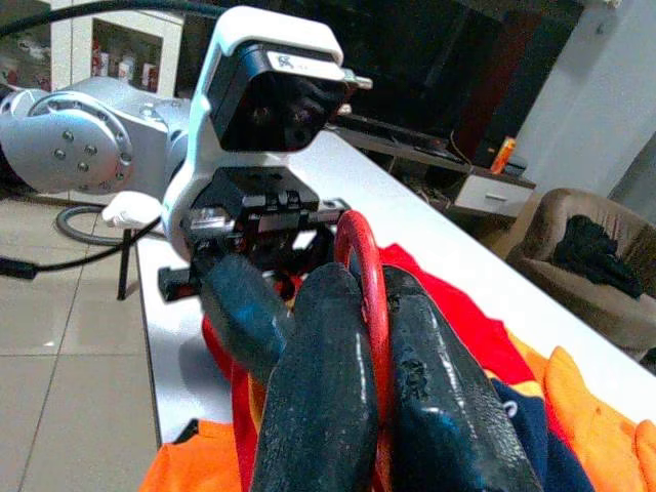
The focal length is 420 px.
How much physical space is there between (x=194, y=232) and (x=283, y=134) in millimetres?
57

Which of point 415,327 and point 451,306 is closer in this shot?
point 415,327

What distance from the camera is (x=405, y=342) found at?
6.3cm

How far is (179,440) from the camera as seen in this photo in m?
0.302

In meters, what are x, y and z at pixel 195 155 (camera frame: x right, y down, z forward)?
(-0.061, -0.040, 0.191)

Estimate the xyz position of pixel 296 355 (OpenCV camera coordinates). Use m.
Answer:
(-0.005, 0.017, 0.063)

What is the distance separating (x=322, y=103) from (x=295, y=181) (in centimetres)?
4.9

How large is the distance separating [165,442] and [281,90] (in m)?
0.266

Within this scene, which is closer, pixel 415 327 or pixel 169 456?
pixel 415 327

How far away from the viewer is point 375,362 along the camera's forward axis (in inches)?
2.44

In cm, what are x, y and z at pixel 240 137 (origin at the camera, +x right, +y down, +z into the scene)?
(-3.7, -4.4, 17.7)

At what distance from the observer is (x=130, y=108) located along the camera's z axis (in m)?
0.241

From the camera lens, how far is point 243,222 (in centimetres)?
18.3

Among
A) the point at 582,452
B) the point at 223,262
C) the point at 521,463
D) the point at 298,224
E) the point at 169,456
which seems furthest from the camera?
the point at 582,452

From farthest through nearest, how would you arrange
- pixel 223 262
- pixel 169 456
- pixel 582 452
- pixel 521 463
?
pixel 582 452
pixel 169 456
pixel 223 262
pixel 521 463

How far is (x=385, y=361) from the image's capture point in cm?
6.2

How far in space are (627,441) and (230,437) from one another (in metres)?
0.440

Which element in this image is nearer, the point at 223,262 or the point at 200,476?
the point at 223,262

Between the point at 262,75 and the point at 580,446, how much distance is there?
47.2 centimetres

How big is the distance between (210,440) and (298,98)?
0.248 meters

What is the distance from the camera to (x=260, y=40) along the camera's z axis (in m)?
0.154

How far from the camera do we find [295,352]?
64 mm

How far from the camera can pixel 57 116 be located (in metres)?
0.223
